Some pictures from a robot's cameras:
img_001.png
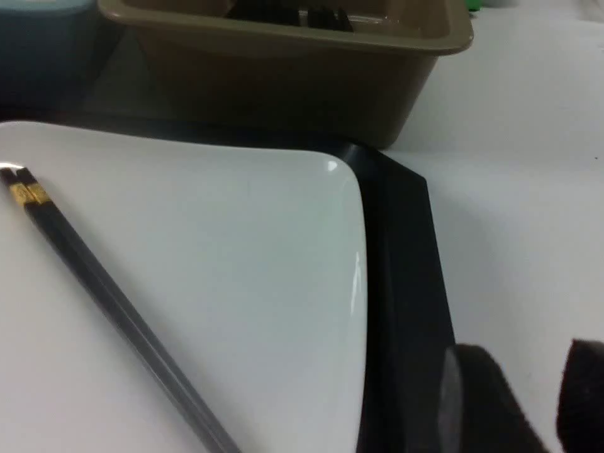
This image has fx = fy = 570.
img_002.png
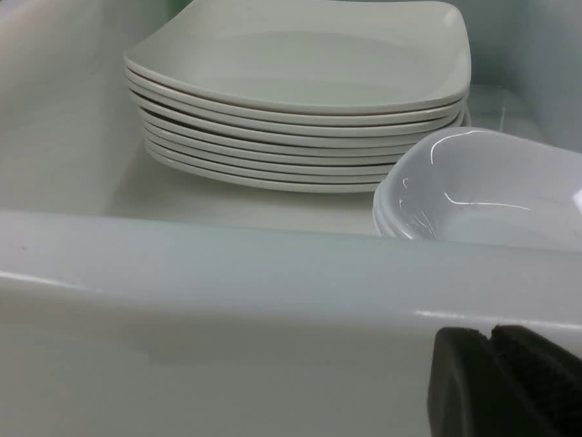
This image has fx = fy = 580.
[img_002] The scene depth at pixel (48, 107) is 323 mm.
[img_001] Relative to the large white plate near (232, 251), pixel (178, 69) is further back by 63 mm.
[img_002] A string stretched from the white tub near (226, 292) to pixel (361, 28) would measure 423 mm.
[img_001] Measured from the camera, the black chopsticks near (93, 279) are 287 mm away.
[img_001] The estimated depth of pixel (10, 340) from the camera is 264 mm.
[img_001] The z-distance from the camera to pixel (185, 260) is 302 mm.
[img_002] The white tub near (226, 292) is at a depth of 123 mm.
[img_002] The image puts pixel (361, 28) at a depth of 500 mm.
